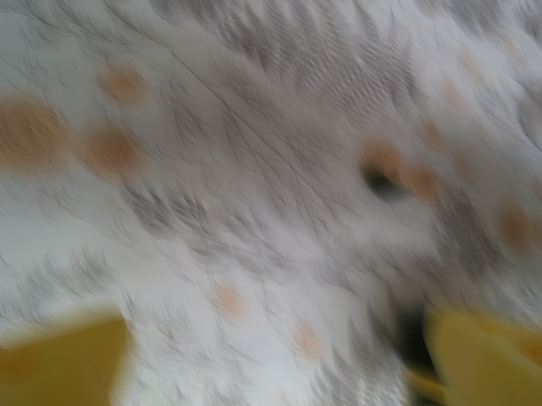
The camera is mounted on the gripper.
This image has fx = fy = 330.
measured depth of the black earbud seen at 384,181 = 22.8 cm
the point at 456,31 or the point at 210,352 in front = the point at 210,352
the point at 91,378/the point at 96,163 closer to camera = the point at 91,378
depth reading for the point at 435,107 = 26.2 cm
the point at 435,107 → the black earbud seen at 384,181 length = 8.8 cm
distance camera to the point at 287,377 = 20.2 cm
